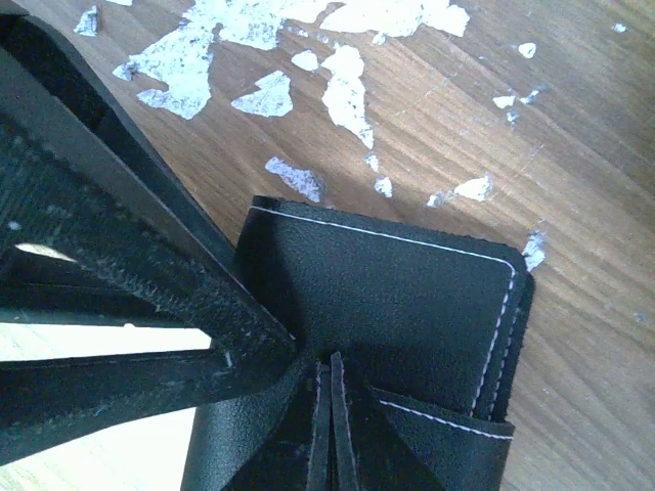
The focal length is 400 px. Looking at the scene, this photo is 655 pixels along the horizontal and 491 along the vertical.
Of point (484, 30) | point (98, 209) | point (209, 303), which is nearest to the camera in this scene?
point (98, 209)

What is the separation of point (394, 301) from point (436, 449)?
3.5 centimetres

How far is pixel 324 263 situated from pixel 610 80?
0.308ft

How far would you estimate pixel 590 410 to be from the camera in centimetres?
10.7

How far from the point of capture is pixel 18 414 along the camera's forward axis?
63 mm

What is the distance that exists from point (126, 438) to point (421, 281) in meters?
0.10

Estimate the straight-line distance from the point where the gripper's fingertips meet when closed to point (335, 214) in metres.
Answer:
0.04

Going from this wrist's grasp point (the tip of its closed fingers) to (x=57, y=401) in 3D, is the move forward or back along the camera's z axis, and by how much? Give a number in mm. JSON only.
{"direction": "back", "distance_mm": 29}

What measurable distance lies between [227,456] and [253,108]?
0.10 meters

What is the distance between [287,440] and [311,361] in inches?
1.46

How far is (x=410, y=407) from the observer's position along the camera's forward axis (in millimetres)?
91

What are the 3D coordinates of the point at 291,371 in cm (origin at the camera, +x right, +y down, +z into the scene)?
(-0.9, 3.1, 9.9)

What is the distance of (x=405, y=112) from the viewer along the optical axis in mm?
115

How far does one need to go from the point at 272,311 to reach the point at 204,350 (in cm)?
2.0

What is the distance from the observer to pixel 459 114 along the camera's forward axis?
0.11 metres

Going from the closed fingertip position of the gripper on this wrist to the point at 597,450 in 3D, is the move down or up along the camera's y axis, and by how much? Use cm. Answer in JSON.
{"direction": "down", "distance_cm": 2.2}

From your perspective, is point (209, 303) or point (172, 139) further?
point (172, 139)

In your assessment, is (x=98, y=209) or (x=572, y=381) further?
(x=572, y=381)

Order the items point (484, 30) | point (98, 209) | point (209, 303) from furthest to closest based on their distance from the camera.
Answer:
point (484, 30) > point (209, 303) > point (98, 209)

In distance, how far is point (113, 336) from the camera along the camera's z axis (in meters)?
0.12

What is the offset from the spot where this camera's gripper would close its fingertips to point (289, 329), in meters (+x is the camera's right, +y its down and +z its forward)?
(-0.010, -0.012, 0.004)

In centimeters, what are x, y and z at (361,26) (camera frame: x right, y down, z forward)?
(1.0, -6.5, 11.7)

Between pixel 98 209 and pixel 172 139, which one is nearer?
pixel 98 209

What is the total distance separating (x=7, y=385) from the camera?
0.07 meters

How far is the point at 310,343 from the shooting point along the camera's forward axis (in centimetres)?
9.8

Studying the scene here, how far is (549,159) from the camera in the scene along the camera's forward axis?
11.0 centimetres

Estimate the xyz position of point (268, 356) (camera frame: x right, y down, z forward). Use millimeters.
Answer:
(-14, 24, 90)
